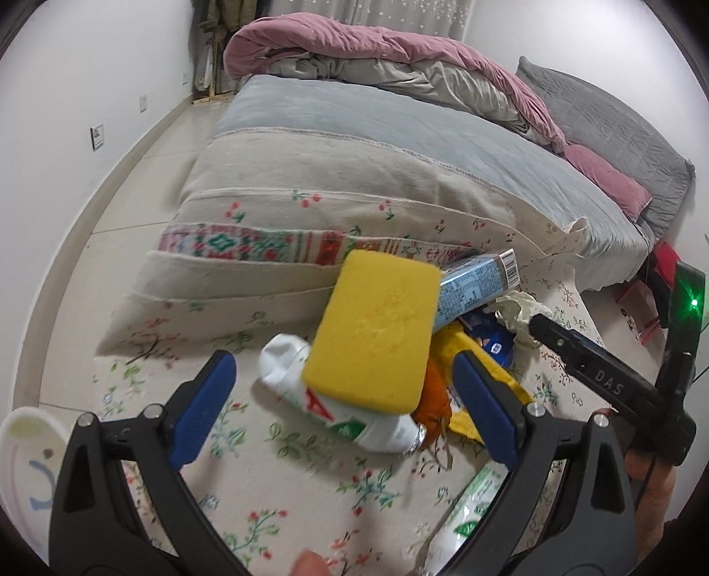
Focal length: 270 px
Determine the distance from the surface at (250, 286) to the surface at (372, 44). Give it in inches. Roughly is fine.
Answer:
36 inches
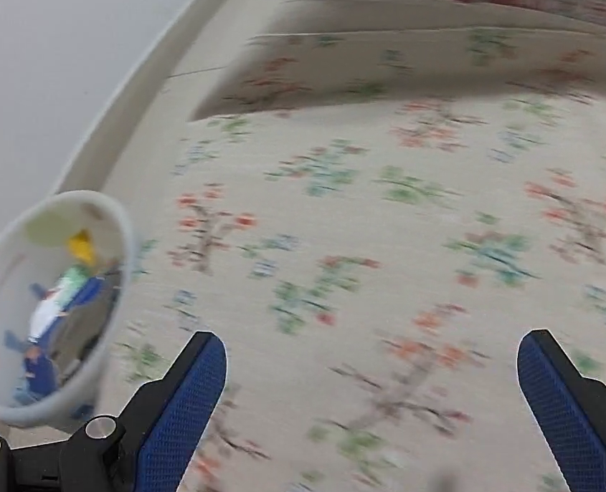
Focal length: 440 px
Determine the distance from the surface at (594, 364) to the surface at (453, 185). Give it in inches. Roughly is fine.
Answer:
5 inches
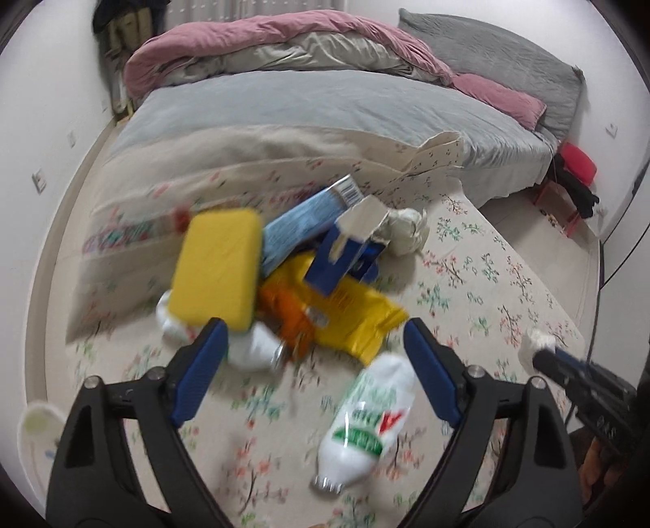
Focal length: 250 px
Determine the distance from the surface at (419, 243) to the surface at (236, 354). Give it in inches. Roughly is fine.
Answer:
8 inches
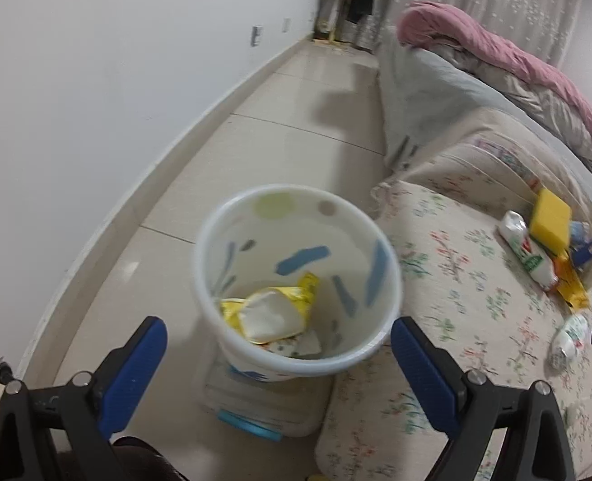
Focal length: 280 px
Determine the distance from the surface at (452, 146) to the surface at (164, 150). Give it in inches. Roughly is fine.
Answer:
24 inches
